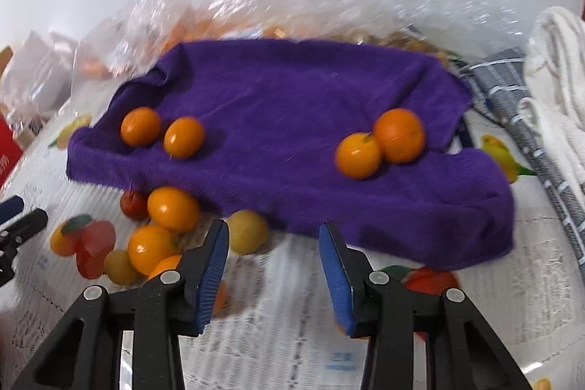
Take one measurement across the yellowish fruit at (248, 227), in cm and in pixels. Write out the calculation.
Physical size ≈ 2.7 cm
Edge pixels: (245, 209), (252, 253)
Apparent size = √((252 - 245)² + (253 - 209)²) = 45 px
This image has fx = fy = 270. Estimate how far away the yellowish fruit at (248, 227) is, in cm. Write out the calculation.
Depth = focal length · physical size / apparent size = 270 · 2.7 / 45 = 16.2 cm
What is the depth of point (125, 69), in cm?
32.8
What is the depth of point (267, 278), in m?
0.149
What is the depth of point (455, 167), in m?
0.166
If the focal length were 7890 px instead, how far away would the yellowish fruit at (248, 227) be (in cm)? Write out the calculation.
Depth = focal length · physical size / apparent size = 7890 · 2.7 / 45 = 473.4 cm
